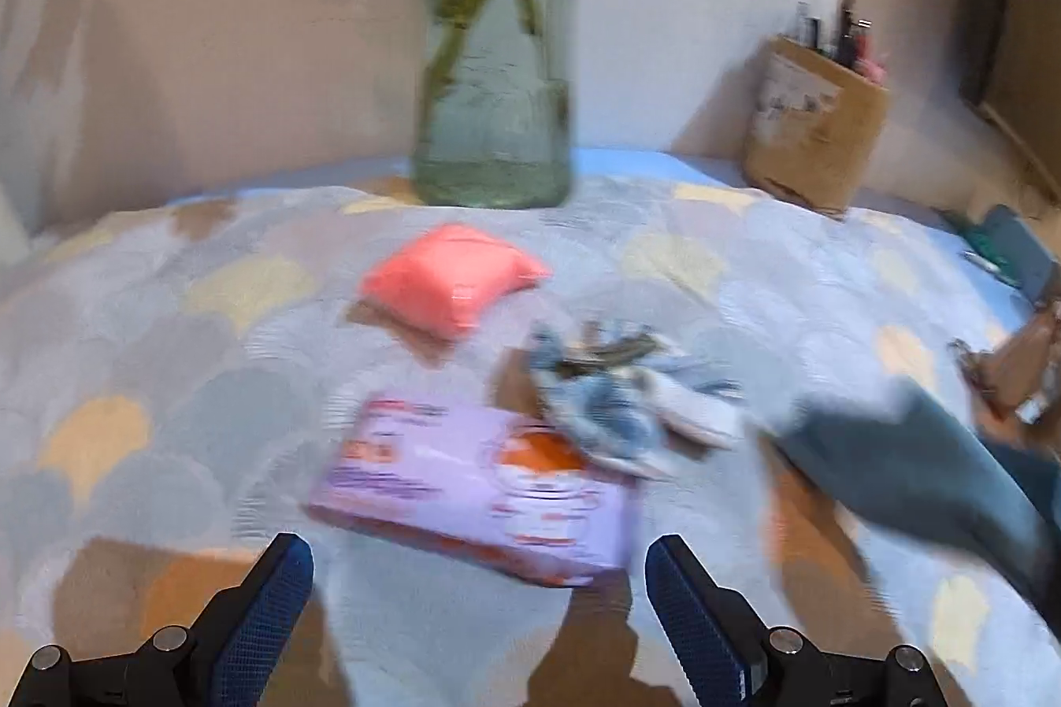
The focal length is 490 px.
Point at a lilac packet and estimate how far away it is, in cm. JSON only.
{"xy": [481, 491], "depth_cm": 11.7}
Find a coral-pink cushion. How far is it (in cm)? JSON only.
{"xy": [452, 278], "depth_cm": 15.5}
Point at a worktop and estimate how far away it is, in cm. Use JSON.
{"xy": [108, 372], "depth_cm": 15.9}
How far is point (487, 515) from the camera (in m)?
0.115
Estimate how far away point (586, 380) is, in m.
0.139
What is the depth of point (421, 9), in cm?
20.3
